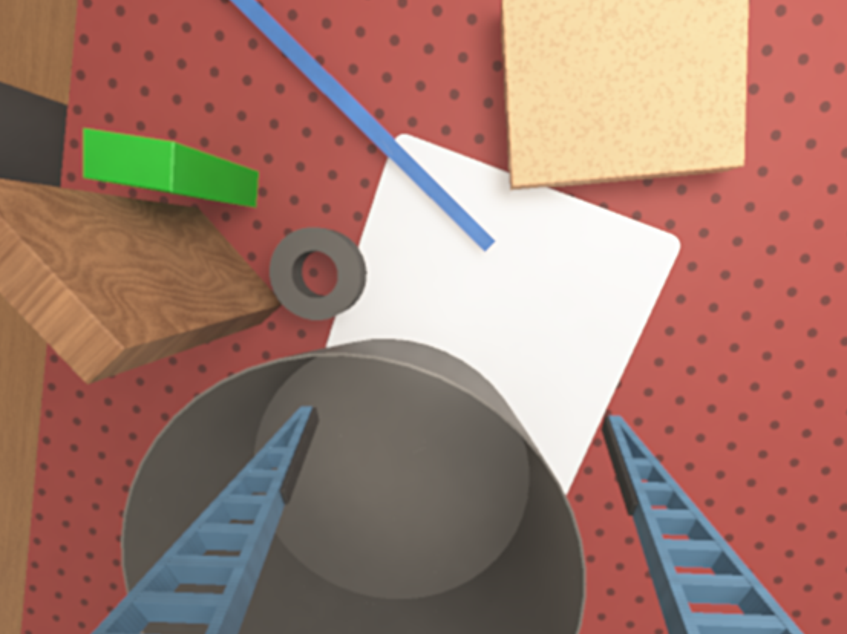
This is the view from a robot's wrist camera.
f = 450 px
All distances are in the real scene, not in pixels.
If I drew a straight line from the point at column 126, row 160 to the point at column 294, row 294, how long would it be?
12 cm

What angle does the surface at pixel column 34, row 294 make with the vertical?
90 degrees

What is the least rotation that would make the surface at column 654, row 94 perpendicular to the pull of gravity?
0 degrees

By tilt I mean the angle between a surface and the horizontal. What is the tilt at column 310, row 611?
82 degrees

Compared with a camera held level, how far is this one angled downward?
79 degrees

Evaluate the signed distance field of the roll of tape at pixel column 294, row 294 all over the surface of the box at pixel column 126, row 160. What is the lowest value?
3 cm

